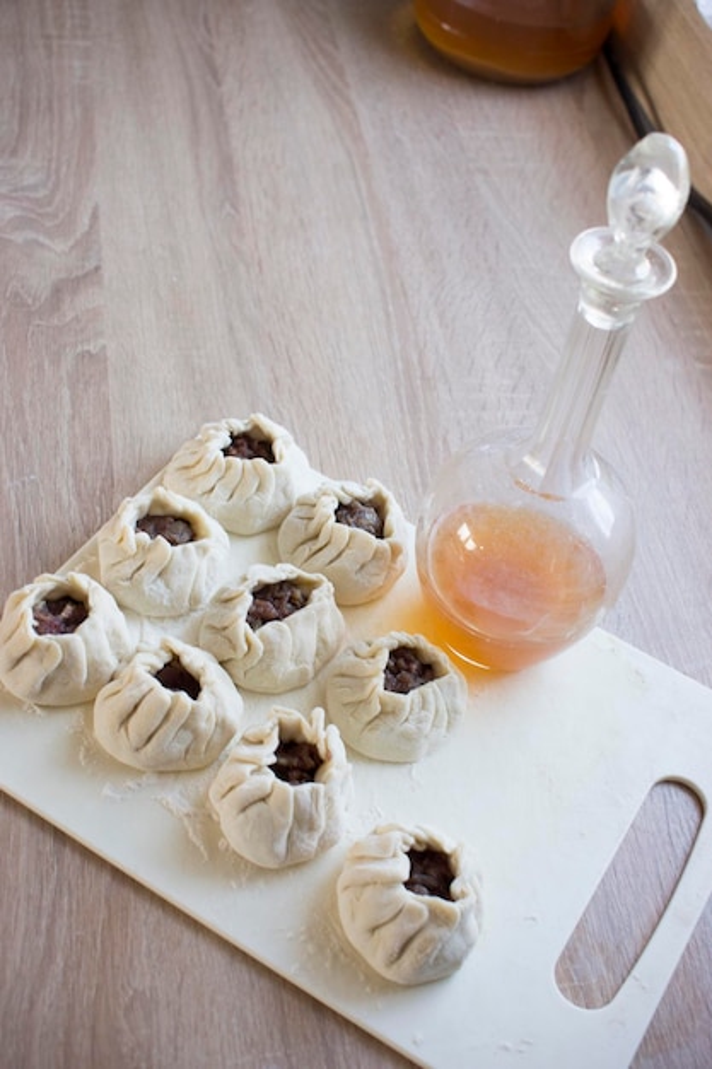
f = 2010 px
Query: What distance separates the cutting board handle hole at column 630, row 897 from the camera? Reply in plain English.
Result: It's about 87.5 cm away.
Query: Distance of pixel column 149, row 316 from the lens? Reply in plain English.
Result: The camera is 107.9 cm from pixel column 149, row 316.
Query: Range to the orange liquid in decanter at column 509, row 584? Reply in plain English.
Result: I'd estimate 90.0 cm.
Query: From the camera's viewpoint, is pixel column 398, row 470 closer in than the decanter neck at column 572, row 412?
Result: No
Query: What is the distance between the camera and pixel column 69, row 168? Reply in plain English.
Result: About 114.9 cm from the camera.
